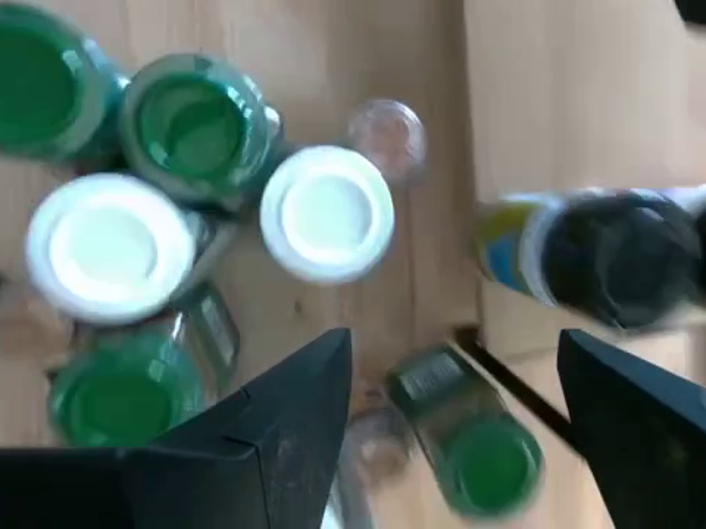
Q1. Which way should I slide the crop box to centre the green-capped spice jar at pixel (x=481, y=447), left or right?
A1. Right.

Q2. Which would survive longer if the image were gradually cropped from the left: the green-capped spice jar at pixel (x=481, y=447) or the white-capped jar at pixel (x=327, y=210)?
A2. The green-capped spice jar.

